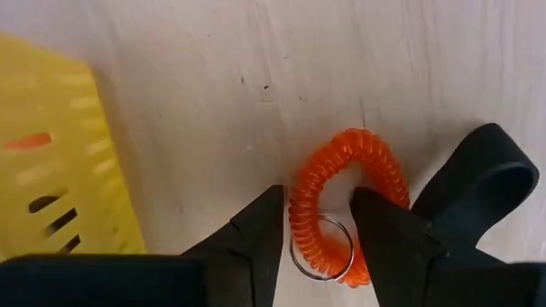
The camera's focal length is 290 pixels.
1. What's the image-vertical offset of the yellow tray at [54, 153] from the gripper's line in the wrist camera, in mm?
Nudge it 28 mm up.
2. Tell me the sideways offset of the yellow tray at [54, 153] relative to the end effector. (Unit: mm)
Should be 72 mm to the left.
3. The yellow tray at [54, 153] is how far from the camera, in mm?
Somewhere near 76 mm.
